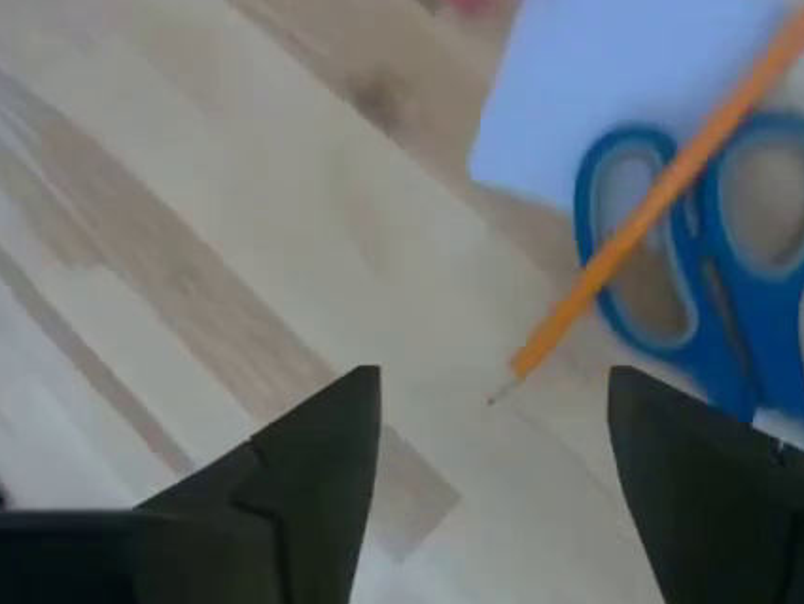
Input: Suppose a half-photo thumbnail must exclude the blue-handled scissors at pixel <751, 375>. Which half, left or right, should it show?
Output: left
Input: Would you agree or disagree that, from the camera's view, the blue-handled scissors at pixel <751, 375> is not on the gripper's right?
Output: disagree
